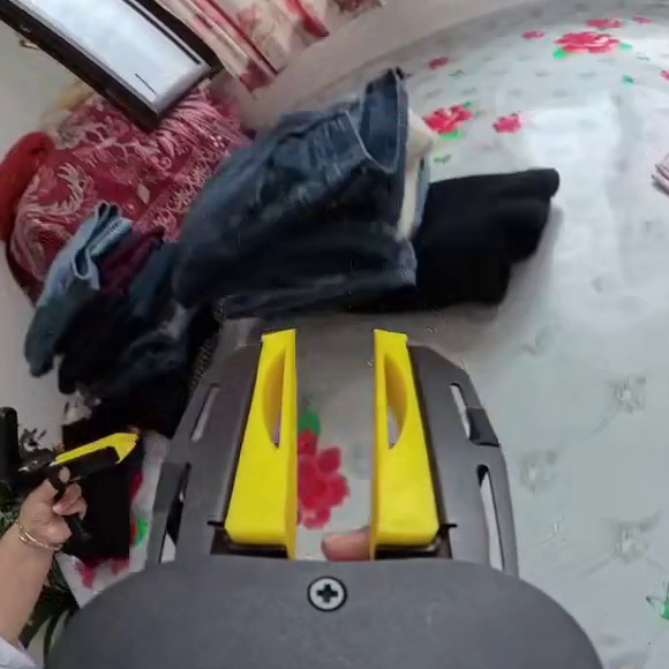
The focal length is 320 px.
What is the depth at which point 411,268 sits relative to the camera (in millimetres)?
334

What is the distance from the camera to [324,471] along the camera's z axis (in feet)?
1.21

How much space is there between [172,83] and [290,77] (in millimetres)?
463

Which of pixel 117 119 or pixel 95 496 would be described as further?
pixel 117 119

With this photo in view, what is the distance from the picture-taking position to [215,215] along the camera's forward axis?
1.178 feet

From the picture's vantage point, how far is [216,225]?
0.36 meters

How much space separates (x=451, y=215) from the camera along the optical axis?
1.141 ft

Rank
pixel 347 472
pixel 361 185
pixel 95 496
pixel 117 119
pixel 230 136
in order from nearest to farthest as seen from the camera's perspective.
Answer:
pixel 361 185 < pixel 347 472 < pixel 95 496 < pixel 117 119 < pixel 230 136

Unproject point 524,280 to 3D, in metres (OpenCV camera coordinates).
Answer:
(0.224, -0.064, 0.343)

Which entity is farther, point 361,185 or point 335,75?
point 335,75

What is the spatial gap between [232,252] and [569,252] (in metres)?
0.40

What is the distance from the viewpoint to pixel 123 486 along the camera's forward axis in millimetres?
515

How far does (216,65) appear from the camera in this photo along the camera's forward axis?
1043 millimetres

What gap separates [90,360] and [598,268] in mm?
795

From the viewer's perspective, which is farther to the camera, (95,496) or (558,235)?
(95,496)

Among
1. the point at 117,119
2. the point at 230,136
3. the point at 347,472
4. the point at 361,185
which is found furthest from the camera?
the point at 230,136

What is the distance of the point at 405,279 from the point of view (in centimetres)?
33.4

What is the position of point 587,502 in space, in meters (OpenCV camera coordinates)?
(0.219, 0.141, 0.206)

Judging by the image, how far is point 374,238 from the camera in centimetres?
30.8

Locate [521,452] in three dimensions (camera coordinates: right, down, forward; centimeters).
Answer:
(17.6, 10.9, 26.2)

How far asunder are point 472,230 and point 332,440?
0.948 feet

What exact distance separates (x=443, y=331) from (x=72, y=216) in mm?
1005

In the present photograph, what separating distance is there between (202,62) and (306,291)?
1.40 meters
